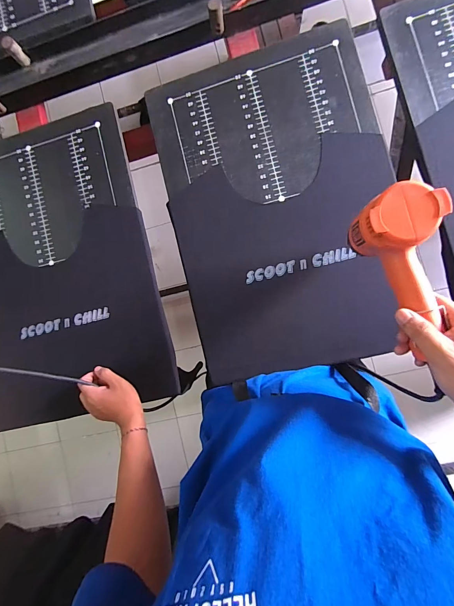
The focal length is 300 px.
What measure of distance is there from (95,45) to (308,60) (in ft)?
1.43

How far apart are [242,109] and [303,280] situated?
1.133 ft

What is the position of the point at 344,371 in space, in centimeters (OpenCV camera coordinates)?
(19.7, 11.3, 53.5)

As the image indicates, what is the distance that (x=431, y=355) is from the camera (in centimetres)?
31.3

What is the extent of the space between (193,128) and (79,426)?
5.637 feet

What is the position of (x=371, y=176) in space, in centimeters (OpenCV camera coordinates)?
(25.4, -22.8, 54.2)

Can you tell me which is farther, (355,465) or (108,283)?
(108,283)

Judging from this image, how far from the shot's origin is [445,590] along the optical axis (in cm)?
20.5

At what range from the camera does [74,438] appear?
1.71 metres

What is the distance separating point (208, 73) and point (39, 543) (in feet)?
5.62

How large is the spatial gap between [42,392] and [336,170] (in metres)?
0.73

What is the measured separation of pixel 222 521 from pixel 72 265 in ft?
1.74

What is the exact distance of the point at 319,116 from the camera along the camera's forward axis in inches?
21.63

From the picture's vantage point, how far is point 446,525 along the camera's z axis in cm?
24.6

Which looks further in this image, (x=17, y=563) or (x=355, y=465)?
(x=17, y=563)

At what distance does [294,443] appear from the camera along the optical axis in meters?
0.33

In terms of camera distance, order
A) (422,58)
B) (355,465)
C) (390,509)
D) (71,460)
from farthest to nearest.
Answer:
(71,460)
(422,58)
(355,465)
(390,509)

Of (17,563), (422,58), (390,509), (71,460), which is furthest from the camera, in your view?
(71,460)

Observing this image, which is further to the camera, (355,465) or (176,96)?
(176,96)

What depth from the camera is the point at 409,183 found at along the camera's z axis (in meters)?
0.30

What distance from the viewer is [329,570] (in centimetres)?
22.1

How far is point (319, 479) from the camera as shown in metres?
0.30

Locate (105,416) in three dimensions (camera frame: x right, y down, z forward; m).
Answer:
(-0.224, 0.204, 0.551)
